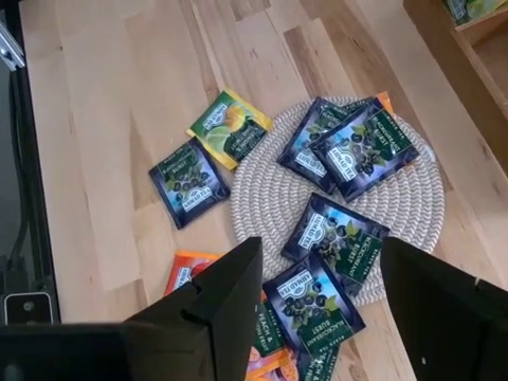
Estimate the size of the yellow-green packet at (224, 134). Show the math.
Real size: about 6.4 cm
Endpoints: (209, 152), (250, 106)
Apparent size = sqrt((250 - 209)^2 + (152 - 106)^2) = 62 px
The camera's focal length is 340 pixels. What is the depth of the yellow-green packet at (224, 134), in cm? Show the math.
Distance from the camera = focal length * real size / apparent size = 340 * 6.4 / 62 = 35.1 cm
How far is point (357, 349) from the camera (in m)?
0.289
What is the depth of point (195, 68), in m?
0.389
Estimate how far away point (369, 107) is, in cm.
31.3
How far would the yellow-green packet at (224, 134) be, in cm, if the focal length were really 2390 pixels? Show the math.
Distance from the camera = focal length * real size / apparent size = 2390 * 6.4 / 62 = 246.7 cm
